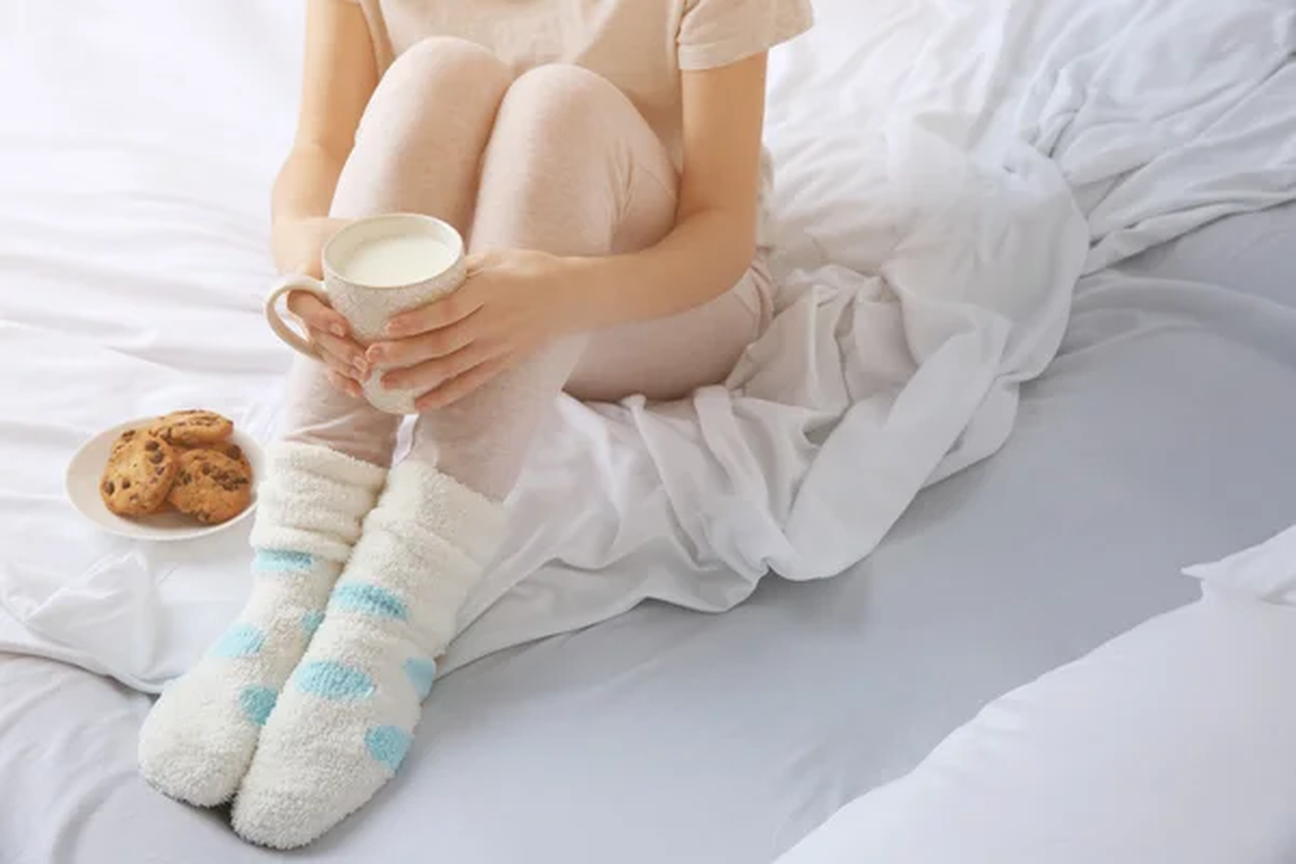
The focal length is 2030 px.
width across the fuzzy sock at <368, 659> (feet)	0.3
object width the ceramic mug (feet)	0.4
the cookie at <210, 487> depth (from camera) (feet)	4.8
